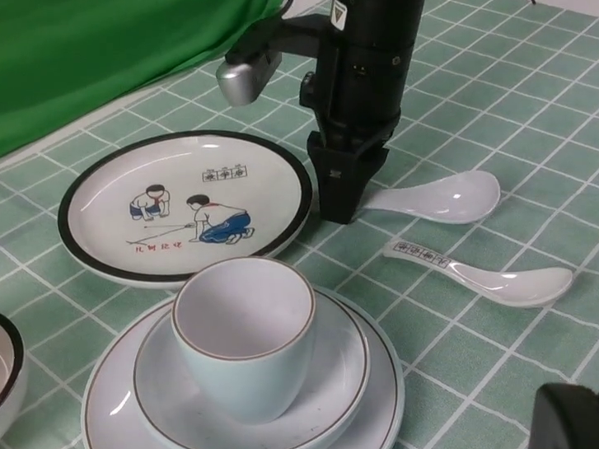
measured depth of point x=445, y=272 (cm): 50.5
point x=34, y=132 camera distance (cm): 67.5
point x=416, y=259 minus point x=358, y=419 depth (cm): 11.3
